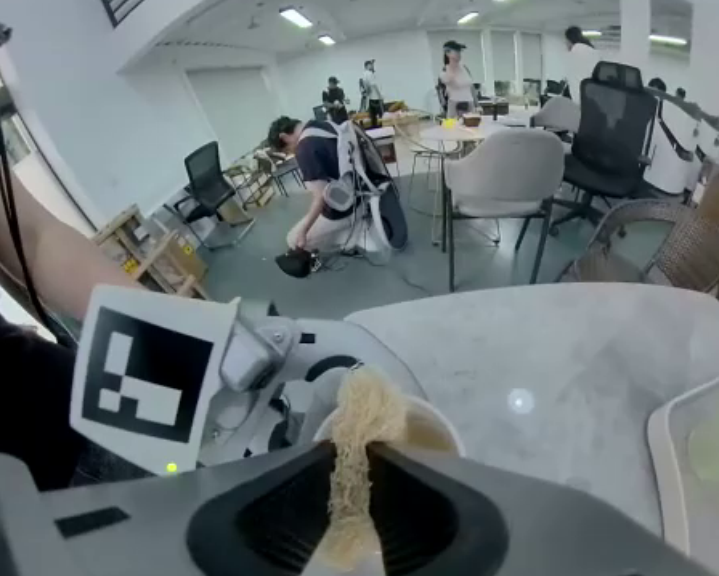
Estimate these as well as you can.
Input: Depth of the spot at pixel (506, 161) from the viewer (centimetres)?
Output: 69 centimetres.
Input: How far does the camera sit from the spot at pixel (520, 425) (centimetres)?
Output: 17 centimetres.
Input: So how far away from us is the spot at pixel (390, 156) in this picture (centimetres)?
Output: 232 centimetres.
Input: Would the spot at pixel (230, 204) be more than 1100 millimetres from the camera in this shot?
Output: Yes.
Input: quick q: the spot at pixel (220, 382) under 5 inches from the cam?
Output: Yes.
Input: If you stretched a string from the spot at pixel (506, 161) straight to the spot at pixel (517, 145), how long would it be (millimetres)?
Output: 65 millimetres.
